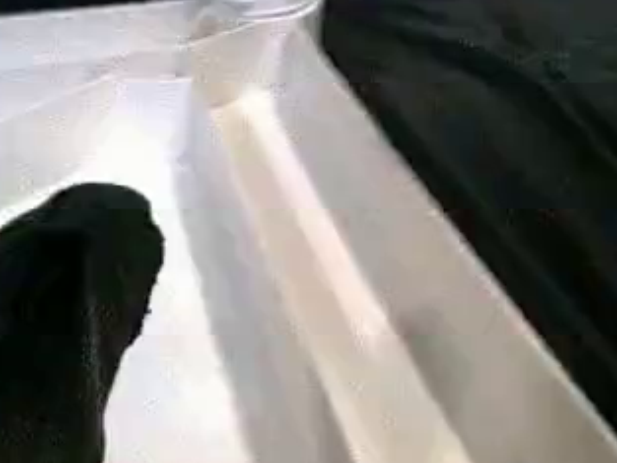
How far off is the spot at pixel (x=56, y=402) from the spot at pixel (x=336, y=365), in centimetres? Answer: 16.9
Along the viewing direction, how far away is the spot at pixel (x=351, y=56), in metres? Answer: 0.412
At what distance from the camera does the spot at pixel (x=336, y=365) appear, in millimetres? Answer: 238
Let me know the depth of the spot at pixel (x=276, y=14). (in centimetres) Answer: 34.2
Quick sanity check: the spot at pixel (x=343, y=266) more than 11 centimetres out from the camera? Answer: yes
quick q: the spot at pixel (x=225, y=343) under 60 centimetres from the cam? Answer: yes
